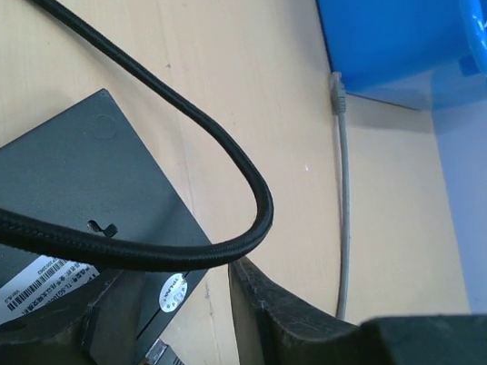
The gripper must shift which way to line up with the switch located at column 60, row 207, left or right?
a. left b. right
a
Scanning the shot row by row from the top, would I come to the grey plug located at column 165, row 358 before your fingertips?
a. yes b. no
b
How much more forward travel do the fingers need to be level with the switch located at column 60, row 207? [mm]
7 mm
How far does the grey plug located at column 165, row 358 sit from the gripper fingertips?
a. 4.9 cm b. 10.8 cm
a
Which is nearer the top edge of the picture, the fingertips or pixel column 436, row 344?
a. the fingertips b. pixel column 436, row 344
a
